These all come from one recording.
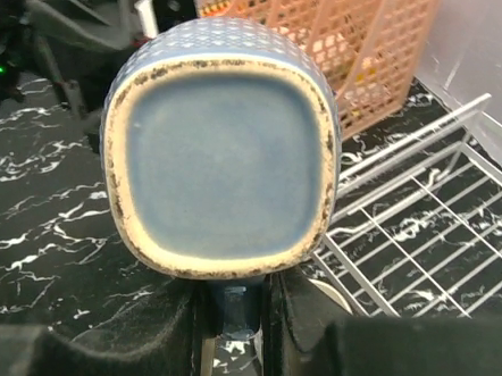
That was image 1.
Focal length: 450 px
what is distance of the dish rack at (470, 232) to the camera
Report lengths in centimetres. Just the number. 54.0
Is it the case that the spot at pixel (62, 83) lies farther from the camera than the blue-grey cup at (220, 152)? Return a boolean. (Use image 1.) True
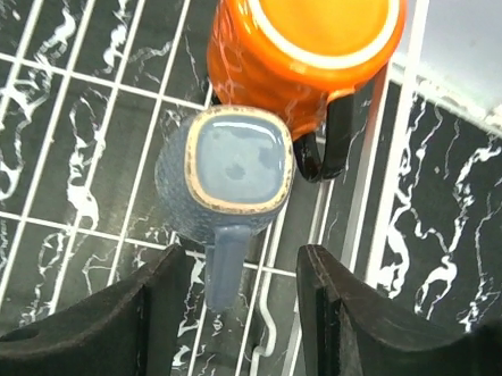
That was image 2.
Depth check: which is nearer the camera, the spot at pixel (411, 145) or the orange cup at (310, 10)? orange cup at (310, 10)
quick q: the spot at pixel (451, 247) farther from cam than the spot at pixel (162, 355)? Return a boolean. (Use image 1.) True
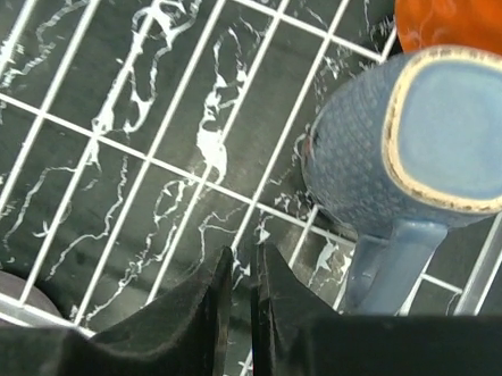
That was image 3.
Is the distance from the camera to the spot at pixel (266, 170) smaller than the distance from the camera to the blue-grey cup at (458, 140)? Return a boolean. False
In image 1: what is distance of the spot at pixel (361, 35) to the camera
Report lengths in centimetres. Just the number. 62.9
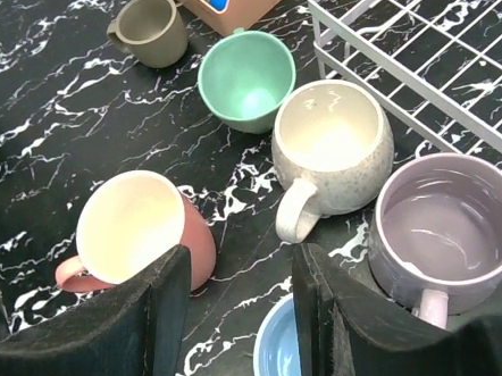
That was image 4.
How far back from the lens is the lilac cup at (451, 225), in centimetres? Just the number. 34.9
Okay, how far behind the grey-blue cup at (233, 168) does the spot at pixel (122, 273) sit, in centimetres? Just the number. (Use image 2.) 11.6
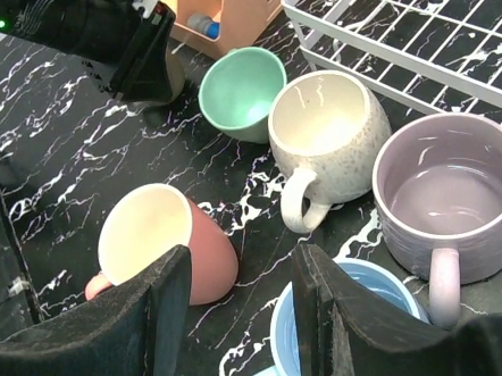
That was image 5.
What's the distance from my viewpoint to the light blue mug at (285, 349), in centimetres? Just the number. 27.5
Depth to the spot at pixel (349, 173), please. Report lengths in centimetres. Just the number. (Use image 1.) 58.1
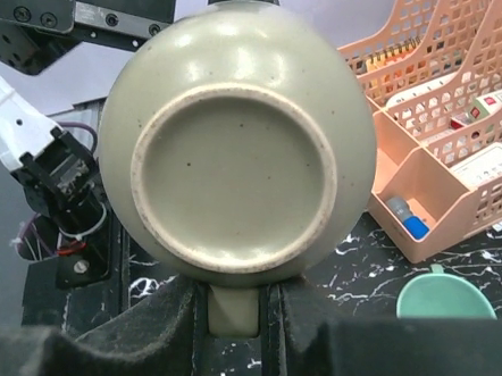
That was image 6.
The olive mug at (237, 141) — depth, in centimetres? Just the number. 8.6
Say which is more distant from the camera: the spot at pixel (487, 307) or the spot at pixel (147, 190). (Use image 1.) spot at pixel (487, 307)
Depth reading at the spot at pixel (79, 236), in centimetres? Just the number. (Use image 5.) 50.2
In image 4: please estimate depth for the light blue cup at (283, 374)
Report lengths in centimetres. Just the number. 28.7
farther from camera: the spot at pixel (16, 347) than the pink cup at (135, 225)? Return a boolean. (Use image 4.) False
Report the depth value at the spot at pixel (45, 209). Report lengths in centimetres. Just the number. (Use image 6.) 54.0
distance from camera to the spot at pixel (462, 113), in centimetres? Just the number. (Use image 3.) 11.4
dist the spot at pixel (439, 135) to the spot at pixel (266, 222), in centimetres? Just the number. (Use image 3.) 14.3
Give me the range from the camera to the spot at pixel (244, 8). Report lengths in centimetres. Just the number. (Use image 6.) 9.8
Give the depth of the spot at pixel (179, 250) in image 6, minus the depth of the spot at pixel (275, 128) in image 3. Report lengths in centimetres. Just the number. -16.0
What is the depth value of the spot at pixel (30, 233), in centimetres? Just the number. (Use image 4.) 45.7
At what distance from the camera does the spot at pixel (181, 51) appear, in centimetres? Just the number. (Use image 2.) 31.5
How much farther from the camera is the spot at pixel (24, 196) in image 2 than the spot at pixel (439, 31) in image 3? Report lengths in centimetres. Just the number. 11.6
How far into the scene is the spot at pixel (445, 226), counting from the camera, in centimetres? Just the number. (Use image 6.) 46.8
